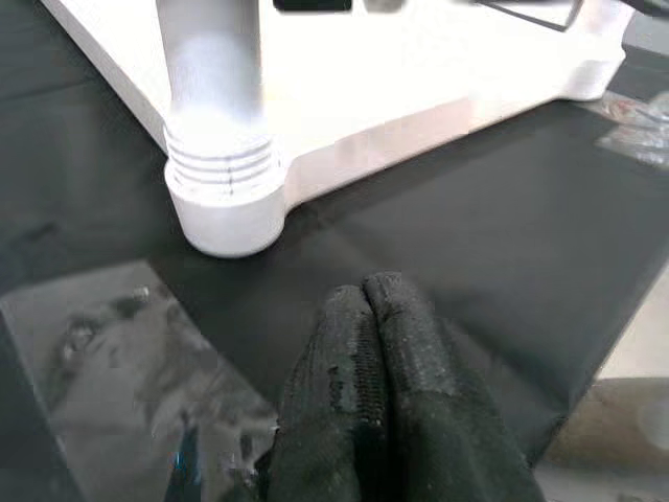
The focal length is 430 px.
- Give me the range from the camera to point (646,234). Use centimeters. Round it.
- 24 centimeters.
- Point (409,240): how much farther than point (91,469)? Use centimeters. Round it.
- 9 centimeters.
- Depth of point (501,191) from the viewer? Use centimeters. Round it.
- 25 centimeters.
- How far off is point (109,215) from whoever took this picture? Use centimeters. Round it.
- 20 centimeters.
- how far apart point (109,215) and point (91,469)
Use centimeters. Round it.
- 12 centimeters.
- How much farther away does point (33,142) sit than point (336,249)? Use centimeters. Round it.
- 3 centimeters.
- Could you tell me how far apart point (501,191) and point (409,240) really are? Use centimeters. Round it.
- 8 centimeters.
